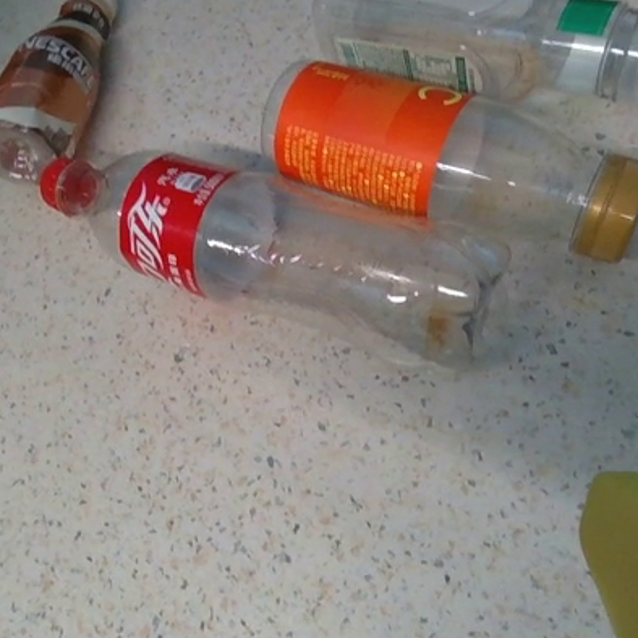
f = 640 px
Is the end effector positioned to the left of the orange-label bottle seen at [428, 165]?
Options: Yes | No
Yes
Is the hand placed to the left of the red-label cola bottle seen at [287, 256]?
Options: Yes | No
Yes
